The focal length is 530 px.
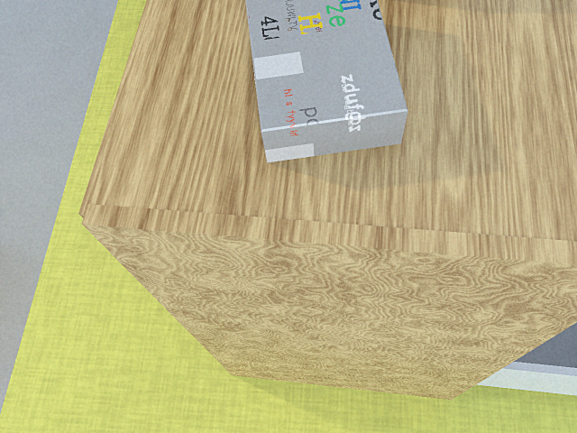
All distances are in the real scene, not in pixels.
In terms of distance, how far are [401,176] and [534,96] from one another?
0.085m

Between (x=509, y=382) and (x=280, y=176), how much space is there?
18.16 inches

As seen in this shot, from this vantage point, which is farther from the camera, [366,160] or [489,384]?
[489,384]

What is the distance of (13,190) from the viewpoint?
1838mm

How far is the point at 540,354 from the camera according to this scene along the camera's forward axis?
0.635m

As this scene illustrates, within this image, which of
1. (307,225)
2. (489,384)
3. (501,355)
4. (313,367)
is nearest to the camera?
(307,225)

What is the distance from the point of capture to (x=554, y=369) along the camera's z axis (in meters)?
0.529

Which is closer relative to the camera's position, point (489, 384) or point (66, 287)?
point (489, 384)

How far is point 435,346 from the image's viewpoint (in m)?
0.406

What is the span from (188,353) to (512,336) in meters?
0.438

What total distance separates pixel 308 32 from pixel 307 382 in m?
0.479

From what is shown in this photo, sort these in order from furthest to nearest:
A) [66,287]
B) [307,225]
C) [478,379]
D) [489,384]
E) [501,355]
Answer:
[66,287] → [489,384] → [478,379] → [501,355] → [307,225]

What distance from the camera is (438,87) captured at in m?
0.285

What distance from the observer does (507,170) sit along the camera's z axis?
26.0cm

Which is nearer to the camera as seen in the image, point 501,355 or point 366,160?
point 366,160

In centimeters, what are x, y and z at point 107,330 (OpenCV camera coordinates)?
(-23.9, 15.1, 70.2)

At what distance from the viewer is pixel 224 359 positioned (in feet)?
1.861

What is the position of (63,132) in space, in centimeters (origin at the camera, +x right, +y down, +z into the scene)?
(-81.8, -30.7, 193.4)

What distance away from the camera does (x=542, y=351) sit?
0.637 meters

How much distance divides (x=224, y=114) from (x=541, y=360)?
53.2cm

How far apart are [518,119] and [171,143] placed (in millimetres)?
180

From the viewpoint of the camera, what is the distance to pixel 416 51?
297mm

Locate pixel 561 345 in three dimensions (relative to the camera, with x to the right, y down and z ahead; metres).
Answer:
(0.327, 0.155, 0.638)
